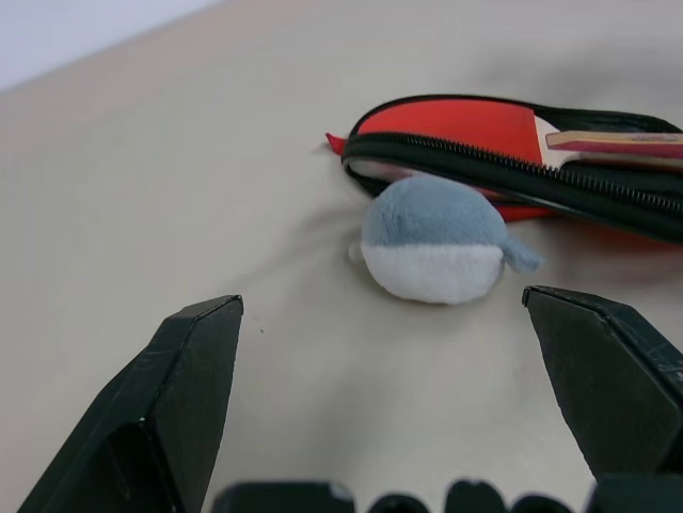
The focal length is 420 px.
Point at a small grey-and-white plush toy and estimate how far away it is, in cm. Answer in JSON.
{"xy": [435, 239], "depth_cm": 18.8}
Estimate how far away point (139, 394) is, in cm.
6.1
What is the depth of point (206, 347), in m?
0.079
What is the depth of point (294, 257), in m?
0.246
